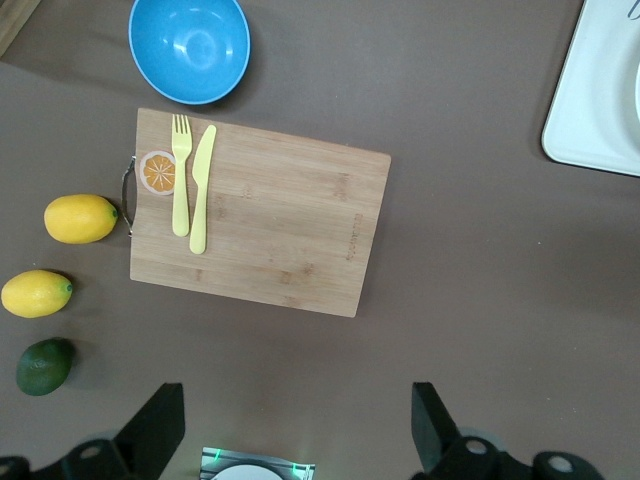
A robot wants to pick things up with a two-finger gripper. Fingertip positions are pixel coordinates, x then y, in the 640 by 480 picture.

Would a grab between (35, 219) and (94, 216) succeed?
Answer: No

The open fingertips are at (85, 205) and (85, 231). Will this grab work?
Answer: No

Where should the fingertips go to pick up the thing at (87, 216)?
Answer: [[68, 186], [99, 247]]

